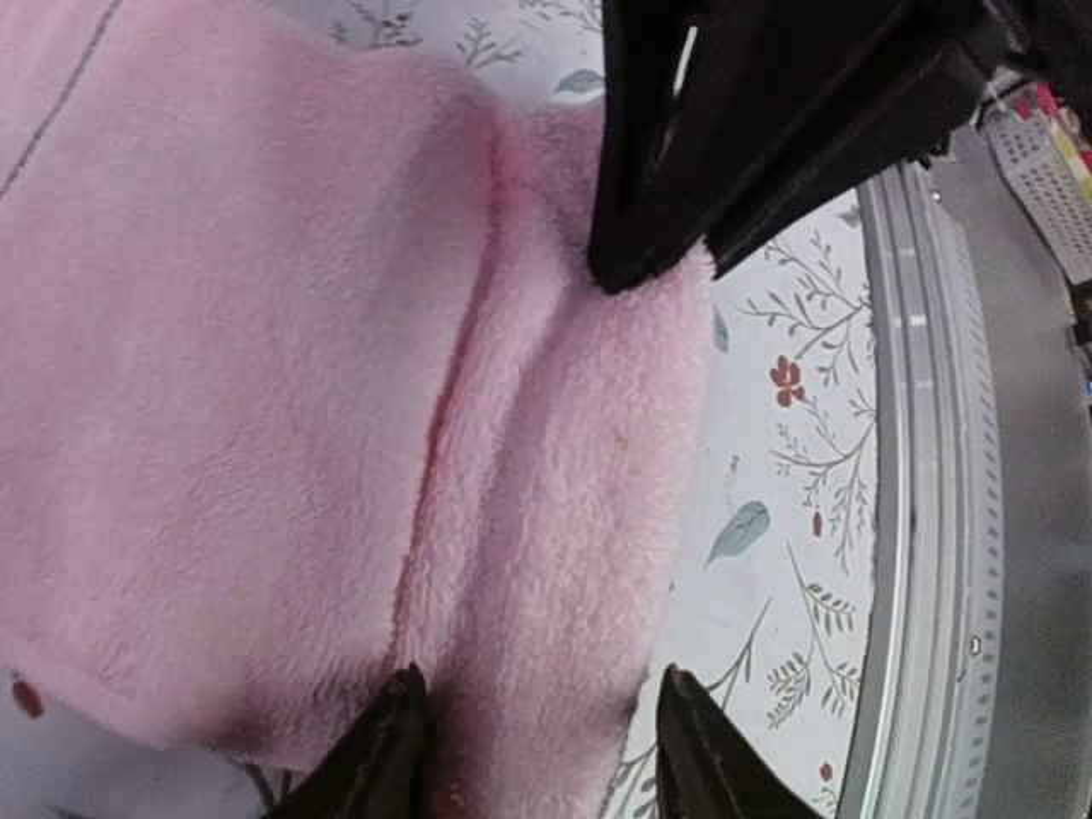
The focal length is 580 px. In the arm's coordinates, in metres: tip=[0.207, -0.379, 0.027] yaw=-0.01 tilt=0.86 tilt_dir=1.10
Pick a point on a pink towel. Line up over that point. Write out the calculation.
Pink towel: pixel (338, 430)
Spot straight below the gripper: (543, 695)
Error right in the image ≈ -0.034 m
Error up in the image ≈ 0.050 m
Image right, in the arm's axes = (cos(yaw), sin(yaw)) = (cos(-0.01), sin(-0.01)) = (1.000, -0.010)
Image up, in the arm's axes = (-sin(yaw), cos(yaw)) = (0.010, 1.000)
Move = error right · image right + error up · image up = -0.034 · (1.000, -0.010) + 0.050 · (0.010, 1.000) = (-0.034, 0.050) m
Goal = tip + move = (0.207, -0.379) + (-0.034, 0.050) = (0.173, -0.329) m
Distance to move = √((-0.034)² + 0.050²) = 0.060 m
Lined up before moving (within 0.02 m)? 0.060 ≥ 0.02, so no
